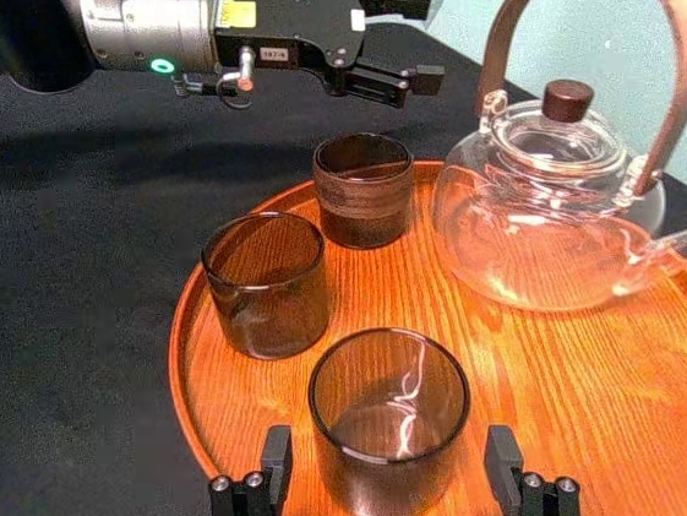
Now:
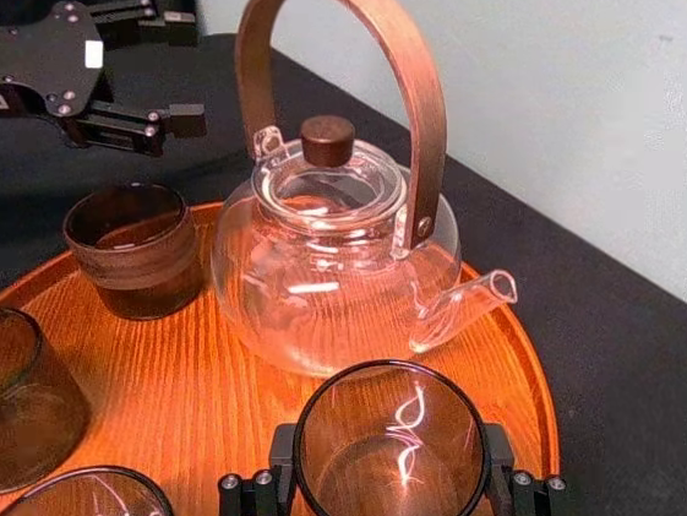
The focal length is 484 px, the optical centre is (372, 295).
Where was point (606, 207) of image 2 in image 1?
out of view
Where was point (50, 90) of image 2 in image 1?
[328, 46]
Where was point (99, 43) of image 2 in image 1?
[361, 11]
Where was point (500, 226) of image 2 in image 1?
[672, 207]
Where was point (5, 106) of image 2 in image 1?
[286, 58]
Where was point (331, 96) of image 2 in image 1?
hidden
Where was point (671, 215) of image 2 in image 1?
out of view
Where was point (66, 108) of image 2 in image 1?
[340, 61]
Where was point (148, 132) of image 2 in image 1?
[401, 85]
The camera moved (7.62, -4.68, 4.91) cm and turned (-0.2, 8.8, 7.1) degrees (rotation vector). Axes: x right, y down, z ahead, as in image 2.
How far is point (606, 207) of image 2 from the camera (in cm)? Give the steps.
Same point in image 1: out of view, so can't triangulate
Depth by eye ≈ 35.7 cm
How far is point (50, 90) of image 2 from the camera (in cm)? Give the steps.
Same point in image 1: (328, 46)
Lens distortion: small
Corrected for the turn = (328, 46) rotated by (0.2, -8.8, -7.1) degrees = (219, 48)
Shift in x = 219 - 50 = 169 px
Pixels from centre = 219 - 372 = -153 px
Depth = (focal length · move right - pixels from centre · move ahead) / shift = (484 · 7.62 - (-153) · 4.91) / 169 = (3688.08 - (-751.23)) / 169 = 4439.31 / 169 = 26.3 cm
